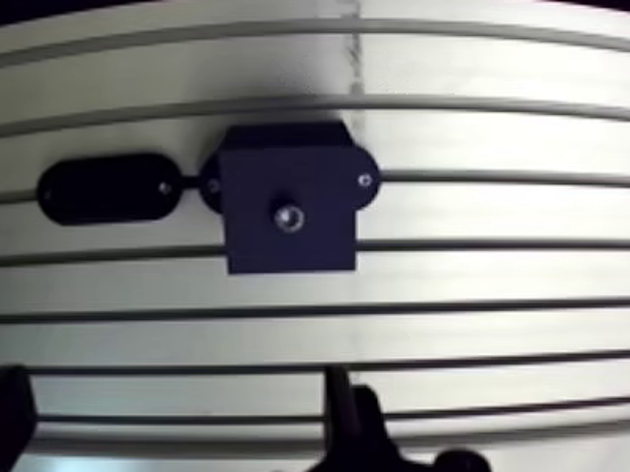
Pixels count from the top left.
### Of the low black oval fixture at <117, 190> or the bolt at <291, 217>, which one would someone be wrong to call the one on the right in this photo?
the low black oval fixture

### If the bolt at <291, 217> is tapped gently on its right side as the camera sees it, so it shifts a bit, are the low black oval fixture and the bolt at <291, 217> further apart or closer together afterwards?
closer together

